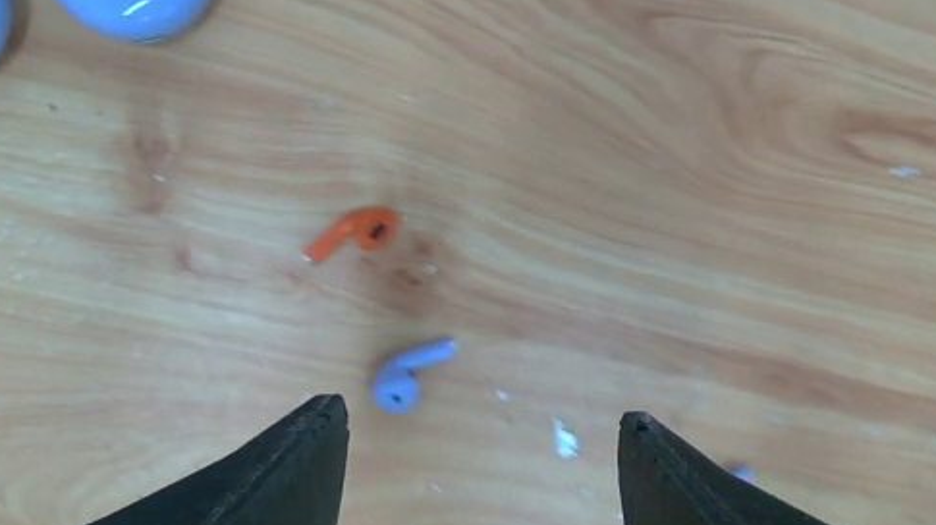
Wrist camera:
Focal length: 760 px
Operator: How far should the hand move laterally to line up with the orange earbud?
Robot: Left by 3.7 cm
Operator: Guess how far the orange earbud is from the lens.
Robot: 25.1 cm
